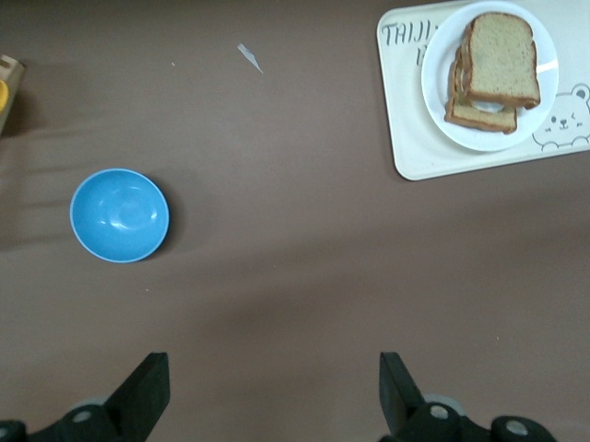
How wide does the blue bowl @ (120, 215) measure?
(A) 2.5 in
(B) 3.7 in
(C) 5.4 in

C

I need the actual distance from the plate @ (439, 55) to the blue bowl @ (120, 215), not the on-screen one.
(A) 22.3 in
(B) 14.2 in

A

